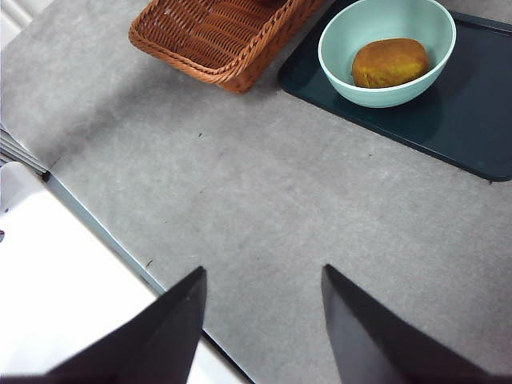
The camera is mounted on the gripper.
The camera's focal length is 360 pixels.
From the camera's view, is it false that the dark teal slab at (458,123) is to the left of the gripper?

yes

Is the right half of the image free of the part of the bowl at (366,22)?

no

